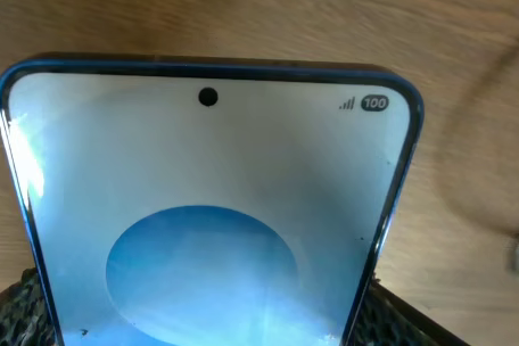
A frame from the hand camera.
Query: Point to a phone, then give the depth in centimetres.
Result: 207,220, 7.4 cm
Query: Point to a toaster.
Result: I can't spot any toaster.
